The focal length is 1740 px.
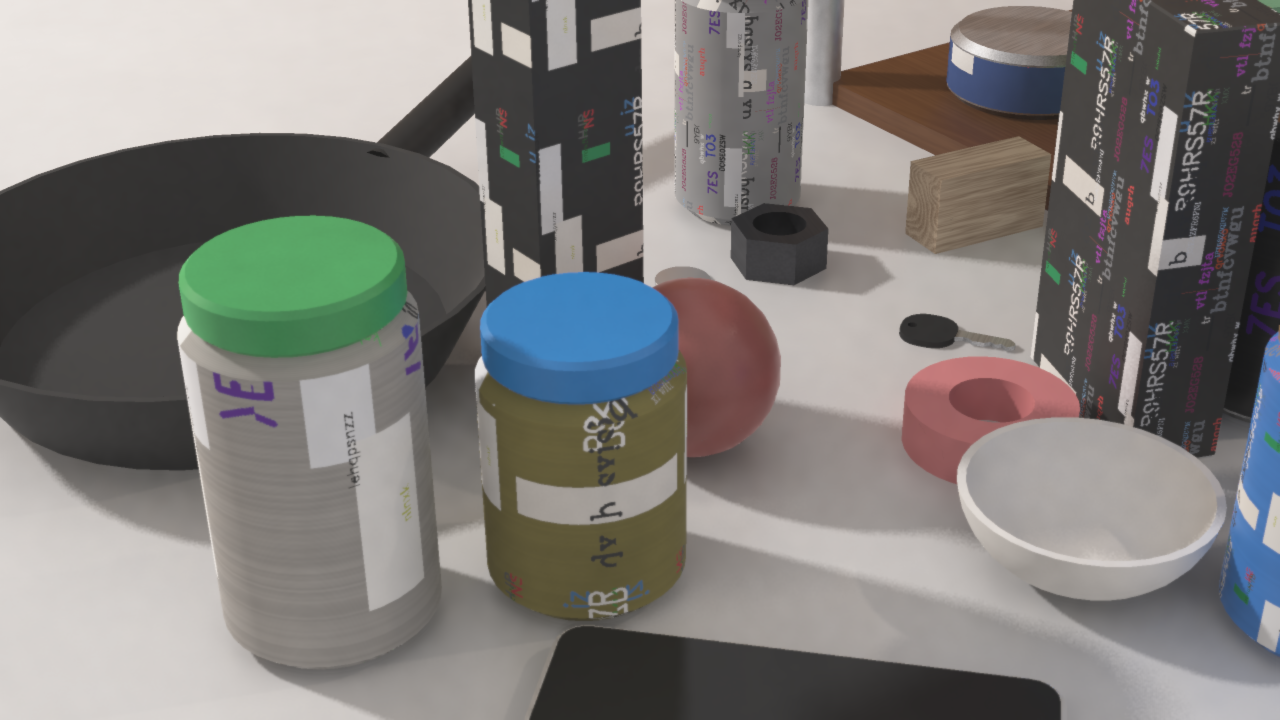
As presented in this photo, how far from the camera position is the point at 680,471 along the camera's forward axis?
56.4 centimetres

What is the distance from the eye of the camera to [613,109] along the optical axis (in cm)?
62.1

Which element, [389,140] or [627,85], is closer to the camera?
[627,85]

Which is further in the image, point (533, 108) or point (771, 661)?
point (533, 108)

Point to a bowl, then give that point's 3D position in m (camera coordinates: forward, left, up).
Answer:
(1089, 506), at (0.618, -0.159, -0.052)

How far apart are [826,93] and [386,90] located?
24.7cm

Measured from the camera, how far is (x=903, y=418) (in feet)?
2.171

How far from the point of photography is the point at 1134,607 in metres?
0.578

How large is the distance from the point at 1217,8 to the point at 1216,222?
73 millimetres

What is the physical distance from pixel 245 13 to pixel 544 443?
25.69 inches

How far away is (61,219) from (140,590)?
0.826 feet

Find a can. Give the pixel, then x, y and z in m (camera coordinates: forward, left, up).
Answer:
[1010, 61], at (0.889, -0.189, 0.152)

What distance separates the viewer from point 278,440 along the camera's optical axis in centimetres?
50.4

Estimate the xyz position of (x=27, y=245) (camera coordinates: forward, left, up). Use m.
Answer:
(0.765, 0.268, 0.050)

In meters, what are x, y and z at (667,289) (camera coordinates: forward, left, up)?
(0.635, -0.010, 0.026)

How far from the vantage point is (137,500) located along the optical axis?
2.091ft

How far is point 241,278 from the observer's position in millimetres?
506

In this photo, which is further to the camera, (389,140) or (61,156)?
(61,156)

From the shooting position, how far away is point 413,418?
529mm
